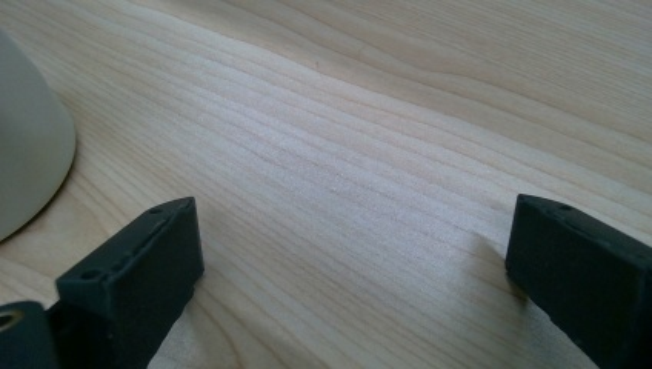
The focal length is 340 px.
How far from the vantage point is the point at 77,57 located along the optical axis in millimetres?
138

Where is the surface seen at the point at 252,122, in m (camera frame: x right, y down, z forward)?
(-0.027, -0.023, 0.123)

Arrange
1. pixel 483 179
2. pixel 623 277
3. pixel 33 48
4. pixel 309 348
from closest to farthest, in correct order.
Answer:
pixel 623 277, pixel 309 348, pixel 483 179, pixel 33 48

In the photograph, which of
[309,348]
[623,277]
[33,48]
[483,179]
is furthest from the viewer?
[33,48]

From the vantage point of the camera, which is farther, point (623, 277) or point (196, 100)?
point (196, 100)

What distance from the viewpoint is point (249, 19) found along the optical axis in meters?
0.150

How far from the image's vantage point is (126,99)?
128 millimetres

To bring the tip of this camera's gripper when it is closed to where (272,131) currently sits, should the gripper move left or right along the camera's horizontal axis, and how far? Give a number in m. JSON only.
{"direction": "left", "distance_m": 0.028}

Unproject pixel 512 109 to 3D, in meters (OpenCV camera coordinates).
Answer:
(0.071, -0.028, 0.126)

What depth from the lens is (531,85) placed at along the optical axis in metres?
0.133

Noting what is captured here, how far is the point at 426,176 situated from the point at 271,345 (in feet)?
0.232

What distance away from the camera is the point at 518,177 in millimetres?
113

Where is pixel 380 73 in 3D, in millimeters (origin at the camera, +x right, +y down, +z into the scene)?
(22, -45, 135)

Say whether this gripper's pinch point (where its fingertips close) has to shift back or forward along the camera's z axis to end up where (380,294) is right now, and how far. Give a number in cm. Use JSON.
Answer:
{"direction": "back", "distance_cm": 1.8}

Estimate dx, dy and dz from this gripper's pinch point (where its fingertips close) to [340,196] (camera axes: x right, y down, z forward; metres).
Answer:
(-0.004, -0.003, -0.003)

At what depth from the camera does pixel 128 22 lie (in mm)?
149

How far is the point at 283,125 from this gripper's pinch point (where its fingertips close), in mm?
38

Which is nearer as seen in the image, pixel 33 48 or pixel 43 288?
pixel 43 288

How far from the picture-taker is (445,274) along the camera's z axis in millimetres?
97

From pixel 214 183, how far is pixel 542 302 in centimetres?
9.6

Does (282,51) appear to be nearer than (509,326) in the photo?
No

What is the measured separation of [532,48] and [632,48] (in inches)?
1.67

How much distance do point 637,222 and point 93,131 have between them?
0.187m

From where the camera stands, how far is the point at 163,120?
123 millimetres

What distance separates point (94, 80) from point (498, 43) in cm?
16.9

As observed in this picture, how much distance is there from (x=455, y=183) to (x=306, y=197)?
0.050 metres

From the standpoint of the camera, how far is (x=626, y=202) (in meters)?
0.109
